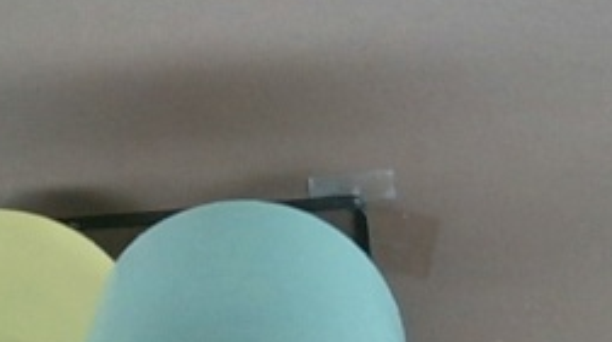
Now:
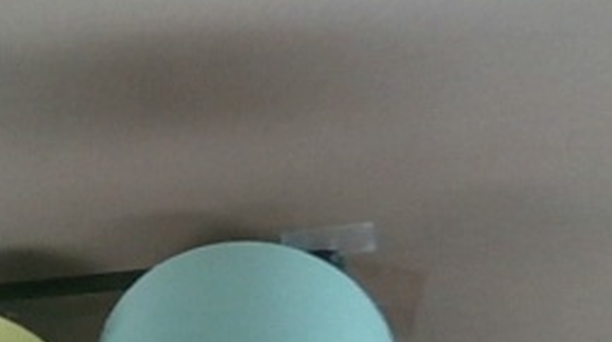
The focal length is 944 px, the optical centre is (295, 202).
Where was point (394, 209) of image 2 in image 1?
[413, 159]
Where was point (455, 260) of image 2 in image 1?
[467, 208]
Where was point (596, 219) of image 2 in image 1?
[598, 173]
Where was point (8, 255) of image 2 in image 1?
[60, 193]
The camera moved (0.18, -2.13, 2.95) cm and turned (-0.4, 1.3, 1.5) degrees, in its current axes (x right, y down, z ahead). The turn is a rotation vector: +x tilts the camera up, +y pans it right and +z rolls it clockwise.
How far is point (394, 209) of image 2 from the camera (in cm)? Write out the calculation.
Same point in image 1: (413, 159)
Lens distortion: small
Without the rotation = (413, 159) rotated by (0.4, -1.3, -1.5) degrees = (390, 150)
Shift in y = 150 - 209 = -59 px
Pixels from centre = 150 - 202 = -52 px
Depth = (focal length × move down - pixels from centre × move ahead) / shift = (944 × (-2.13) - (-52) × 2.95) / (-59) = (-2010.72 - (-153.4)) / (-59) = -1857.32 / (-59) = 31.5 cm
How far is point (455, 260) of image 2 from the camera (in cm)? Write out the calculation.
Same point in image 1: (467, 208)
Lens distortion: small
Without the rotation = (467, 208) rotated by (0.4, -1.3, -1.5) degrees = (445, 197)
Shift in y = 197 - 260 = -63 px
Pixels from centre = 197 - 202 = -5 px
Depth = (focal length × move down - pixels from centre × move ahead) / shift = (944 × (-2.13) - (-5) × 2.95) / (-63) = (-2010.72 - (-14.75)) / (-63) = -1995.97 / (-63) = 31.7 cm
